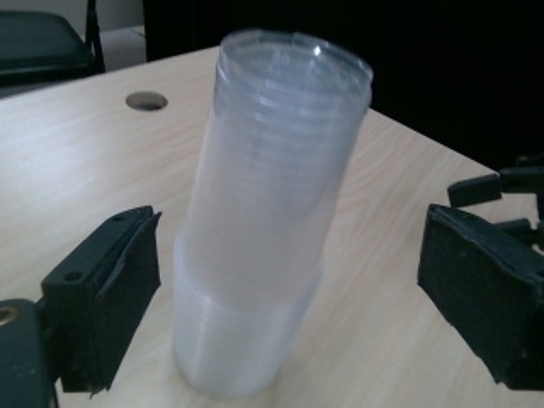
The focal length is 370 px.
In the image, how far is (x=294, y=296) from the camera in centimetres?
16.1

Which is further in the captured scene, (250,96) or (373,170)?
(373,170)

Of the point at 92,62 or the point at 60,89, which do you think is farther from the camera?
the point at 92,62

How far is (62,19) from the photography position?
1.118 metres

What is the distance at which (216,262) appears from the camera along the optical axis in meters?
0.147

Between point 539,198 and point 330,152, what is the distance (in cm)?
27.5

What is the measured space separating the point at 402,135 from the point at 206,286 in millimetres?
416

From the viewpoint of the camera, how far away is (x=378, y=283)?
11.99 inches

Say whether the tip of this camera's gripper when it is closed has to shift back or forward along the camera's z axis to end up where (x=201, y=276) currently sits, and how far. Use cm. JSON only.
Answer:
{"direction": "forward", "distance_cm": 4.1}

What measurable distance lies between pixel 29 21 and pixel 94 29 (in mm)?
226

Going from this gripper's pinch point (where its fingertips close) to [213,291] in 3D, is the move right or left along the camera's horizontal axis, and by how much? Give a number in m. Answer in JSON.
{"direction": "left", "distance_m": 0.029}

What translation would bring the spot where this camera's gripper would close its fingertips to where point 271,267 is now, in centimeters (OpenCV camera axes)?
(-0.4, 1.7, 2.8)

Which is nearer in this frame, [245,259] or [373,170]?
[245,259]

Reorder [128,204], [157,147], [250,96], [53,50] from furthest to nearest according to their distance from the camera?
[53,50] → [157,147] → [128,204] → [250,96]

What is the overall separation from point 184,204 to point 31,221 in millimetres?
120

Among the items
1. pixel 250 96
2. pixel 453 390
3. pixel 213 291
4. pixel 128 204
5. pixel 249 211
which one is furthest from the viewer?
pixel 128 204

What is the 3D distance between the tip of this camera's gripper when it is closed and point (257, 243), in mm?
25

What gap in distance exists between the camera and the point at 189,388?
21.5 cm

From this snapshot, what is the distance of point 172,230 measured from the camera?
0.980 ft

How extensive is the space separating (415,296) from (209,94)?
1.122ft

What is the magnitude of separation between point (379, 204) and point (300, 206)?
0.270 metres

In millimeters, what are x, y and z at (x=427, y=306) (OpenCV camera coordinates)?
(122, 81, 297)

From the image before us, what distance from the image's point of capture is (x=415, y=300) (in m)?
0.299

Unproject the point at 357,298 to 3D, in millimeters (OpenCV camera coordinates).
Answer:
(66, 73, 289)

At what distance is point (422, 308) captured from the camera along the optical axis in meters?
0.295

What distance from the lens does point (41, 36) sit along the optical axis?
1001 mm

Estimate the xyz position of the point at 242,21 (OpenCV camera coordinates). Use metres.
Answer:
(-0.103, -0.628, 1.261)
